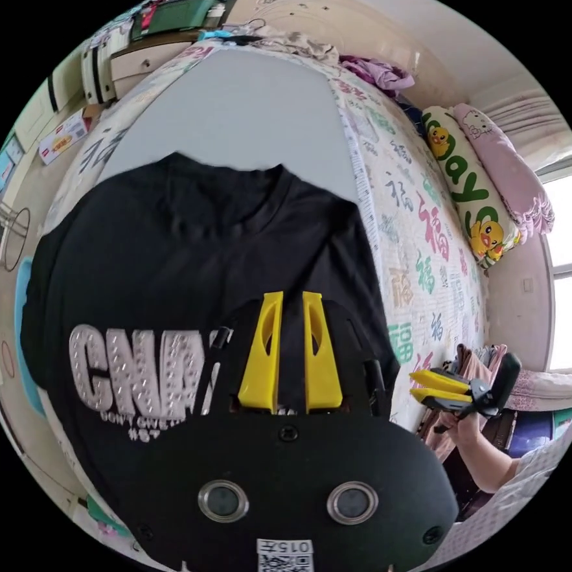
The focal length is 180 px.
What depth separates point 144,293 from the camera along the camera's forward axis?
0.607 feet

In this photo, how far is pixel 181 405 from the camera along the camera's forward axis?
0.181 metres

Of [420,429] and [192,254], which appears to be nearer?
[192,254]

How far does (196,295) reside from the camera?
208 mm

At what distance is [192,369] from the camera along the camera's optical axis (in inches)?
7.70

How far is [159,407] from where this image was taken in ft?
0.556

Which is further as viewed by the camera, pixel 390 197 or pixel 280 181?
pixel 390 197

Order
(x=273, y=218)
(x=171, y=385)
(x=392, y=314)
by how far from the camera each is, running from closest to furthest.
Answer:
(x=171, y=385)
(x=273, y=218)
(x=392, y=314)

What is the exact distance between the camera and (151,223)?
0.195 m

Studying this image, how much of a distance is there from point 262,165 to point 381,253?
0.954ft

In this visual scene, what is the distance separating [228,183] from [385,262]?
335 millimetres

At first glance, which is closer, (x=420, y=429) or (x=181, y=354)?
(x=181, y=354)

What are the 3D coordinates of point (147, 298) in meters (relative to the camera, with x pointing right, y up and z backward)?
(-0.171, -0.015, -0.186)

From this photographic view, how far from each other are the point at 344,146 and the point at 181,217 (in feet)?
1.358

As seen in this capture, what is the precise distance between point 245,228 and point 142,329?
18.8cm

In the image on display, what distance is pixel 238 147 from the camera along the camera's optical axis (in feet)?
0.852

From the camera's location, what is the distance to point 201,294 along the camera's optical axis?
210mm

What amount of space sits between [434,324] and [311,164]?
522 mm

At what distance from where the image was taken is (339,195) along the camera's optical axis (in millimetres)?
323

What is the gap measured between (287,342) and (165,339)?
15.9 centimetres

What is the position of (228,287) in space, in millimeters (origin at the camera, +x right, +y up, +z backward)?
(-73, -2, -223)

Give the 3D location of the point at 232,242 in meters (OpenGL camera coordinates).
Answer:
(-0.070, 0.057, -0.231)

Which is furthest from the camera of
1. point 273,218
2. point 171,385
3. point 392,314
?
point 392,314
